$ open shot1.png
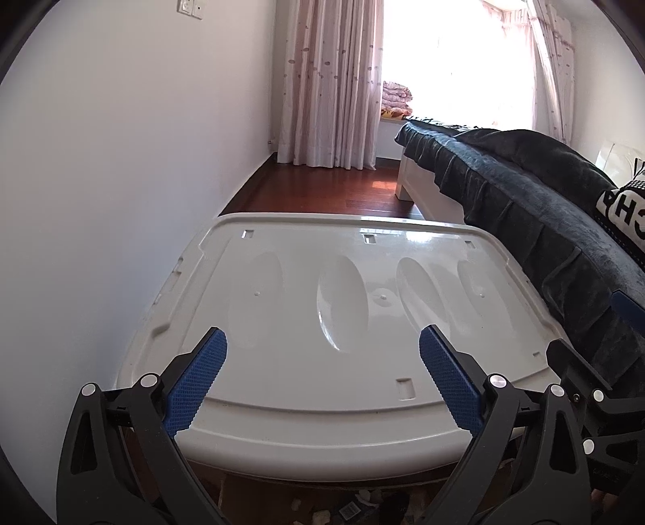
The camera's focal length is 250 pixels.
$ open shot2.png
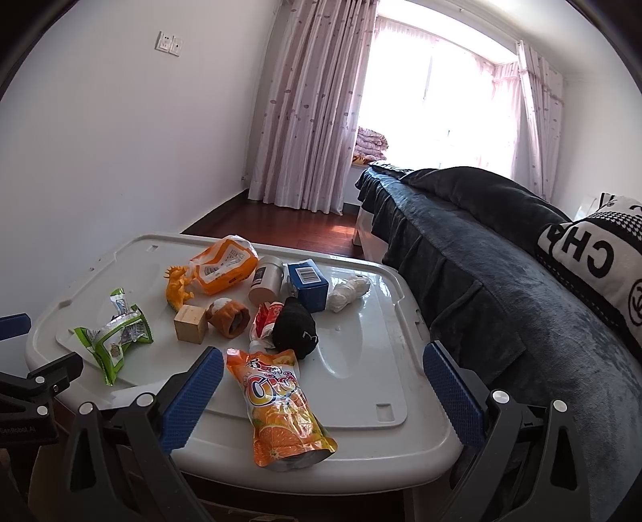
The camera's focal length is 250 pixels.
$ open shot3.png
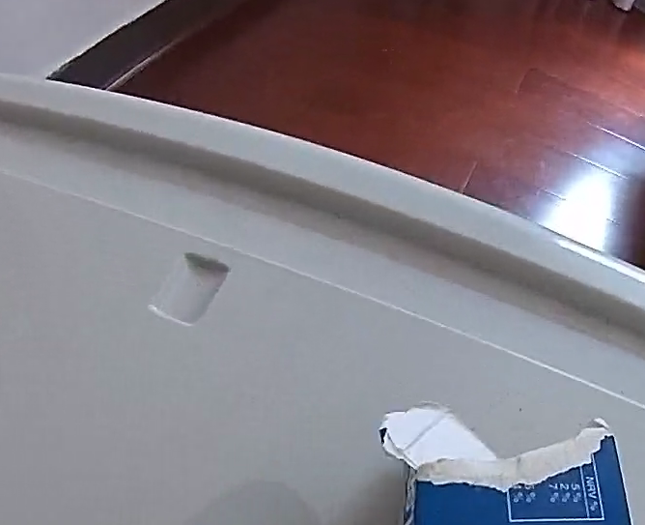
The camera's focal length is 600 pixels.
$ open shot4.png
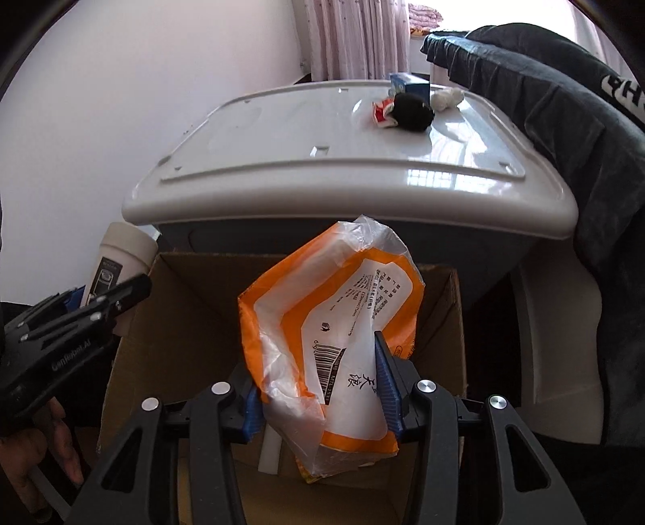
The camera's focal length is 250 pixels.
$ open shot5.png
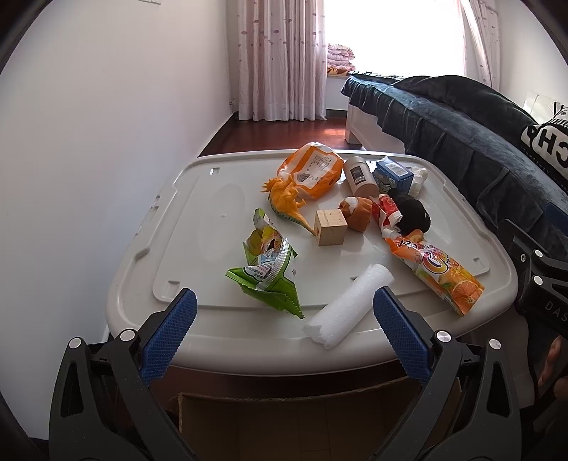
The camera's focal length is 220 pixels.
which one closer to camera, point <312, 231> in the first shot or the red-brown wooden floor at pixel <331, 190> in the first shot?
point <312, 231> in the first shot
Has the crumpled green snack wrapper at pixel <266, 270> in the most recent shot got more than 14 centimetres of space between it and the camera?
yes
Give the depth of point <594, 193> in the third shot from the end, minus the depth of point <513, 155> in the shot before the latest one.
61.7 centimetres
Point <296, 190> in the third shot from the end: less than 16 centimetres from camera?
no
